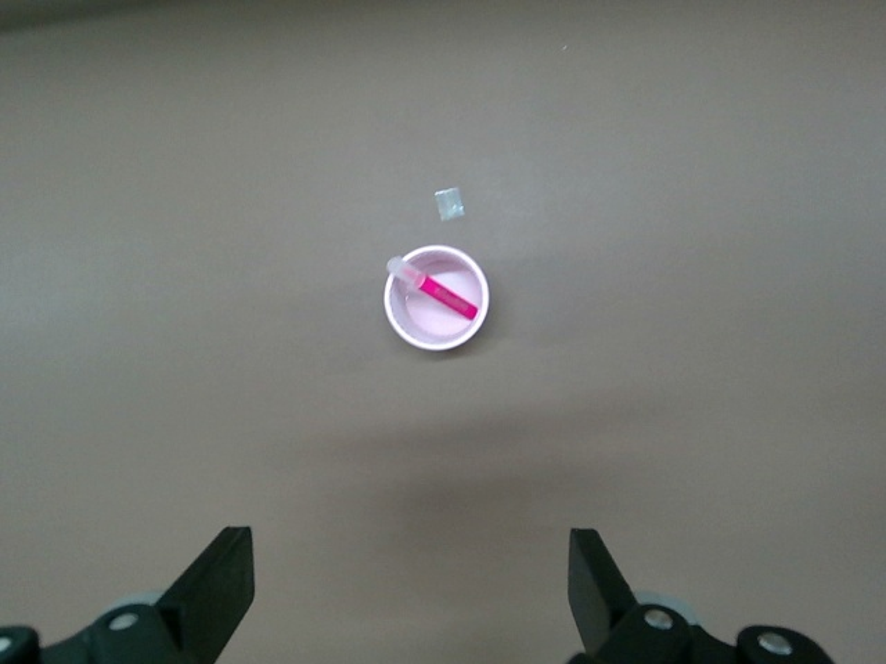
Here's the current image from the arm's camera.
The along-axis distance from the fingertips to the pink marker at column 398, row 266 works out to 12.0 inches.
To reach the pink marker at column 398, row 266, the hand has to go left.
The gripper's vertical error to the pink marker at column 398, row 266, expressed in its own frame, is 3.8 inches up.
